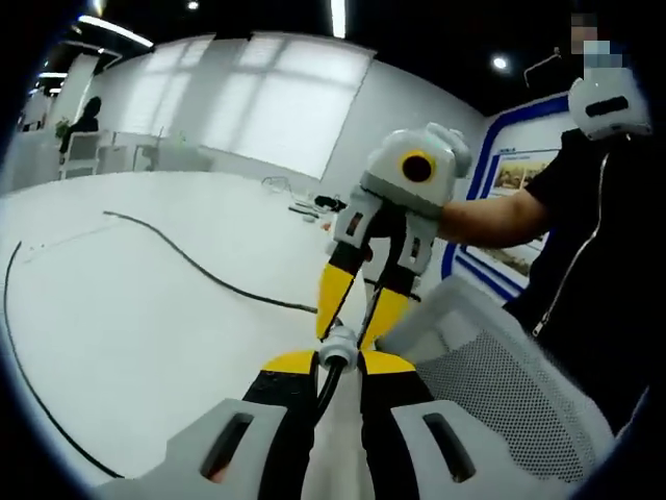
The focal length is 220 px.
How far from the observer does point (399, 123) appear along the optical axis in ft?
6.68

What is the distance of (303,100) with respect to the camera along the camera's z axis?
6.650 feet

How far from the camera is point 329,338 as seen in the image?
0.13 m

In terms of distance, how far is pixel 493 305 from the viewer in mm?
209

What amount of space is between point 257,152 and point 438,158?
253.4 centimetres

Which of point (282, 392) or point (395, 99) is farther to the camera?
point (395, 99)

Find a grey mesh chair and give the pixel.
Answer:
(490, 385)

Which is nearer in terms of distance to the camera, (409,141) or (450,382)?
(409,141)

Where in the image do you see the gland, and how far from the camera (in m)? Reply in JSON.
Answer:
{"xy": [337, 350], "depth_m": 0.116}

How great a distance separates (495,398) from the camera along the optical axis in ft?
0.46

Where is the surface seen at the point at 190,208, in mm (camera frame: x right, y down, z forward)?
(-457, -137, 576)

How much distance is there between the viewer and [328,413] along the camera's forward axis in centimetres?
17.6

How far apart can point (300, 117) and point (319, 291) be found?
98.13 inches

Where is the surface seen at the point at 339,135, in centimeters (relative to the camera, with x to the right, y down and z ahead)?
(3.4, -124.5, 213.6)

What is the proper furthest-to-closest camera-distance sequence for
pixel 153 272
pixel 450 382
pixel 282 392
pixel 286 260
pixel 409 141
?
1. pixel 286 260
2. pixel 153 272
3. pixel 450 382
4. pixel 409 141
5. pixel 282 392

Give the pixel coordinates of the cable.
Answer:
[328, 394]

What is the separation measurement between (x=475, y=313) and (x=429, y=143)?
207mm

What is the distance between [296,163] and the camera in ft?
7.38

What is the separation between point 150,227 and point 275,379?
49.9cm

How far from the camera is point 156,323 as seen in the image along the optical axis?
0.18 meters
